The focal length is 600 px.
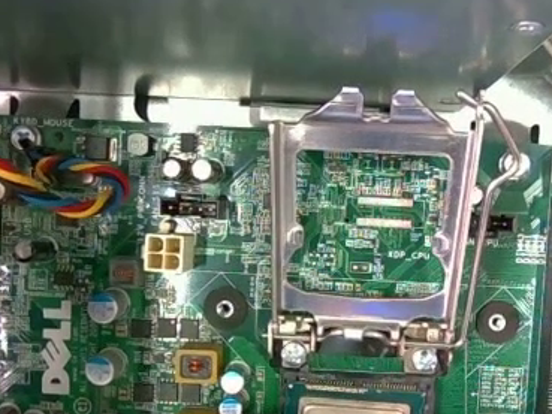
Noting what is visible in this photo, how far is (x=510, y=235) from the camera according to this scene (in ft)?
0.513

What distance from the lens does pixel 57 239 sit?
0.555 ft

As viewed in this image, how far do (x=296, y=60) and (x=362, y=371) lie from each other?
0.085 m

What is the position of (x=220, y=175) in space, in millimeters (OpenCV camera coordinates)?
(-14, -8, 161)

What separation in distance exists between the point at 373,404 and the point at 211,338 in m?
0.048

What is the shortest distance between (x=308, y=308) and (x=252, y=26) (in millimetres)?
80

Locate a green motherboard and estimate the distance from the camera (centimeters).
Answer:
(60, 275), 16.9 centimeters

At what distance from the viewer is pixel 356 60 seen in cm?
12.0

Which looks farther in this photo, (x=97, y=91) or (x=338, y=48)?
(x=97, y=91)

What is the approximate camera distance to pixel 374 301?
0.514 feet

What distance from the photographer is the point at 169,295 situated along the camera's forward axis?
16.5 cm

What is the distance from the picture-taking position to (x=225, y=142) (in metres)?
0.164

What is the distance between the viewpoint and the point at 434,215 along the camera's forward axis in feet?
0.521

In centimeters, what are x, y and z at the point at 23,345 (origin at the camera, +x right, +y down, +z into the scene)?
(-7.0, 3.9, 16.9)

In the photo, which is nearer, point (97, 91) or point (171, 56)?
point (171, 56)

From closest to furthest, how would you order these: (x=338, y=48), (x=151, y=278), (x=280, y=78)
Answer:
(x=338, y=48) < (x=280, y=78) < (x=151, y=278)

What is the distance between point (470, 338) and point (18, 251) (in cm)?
12.2

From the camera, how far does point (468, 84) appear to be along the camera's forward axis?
0.133m
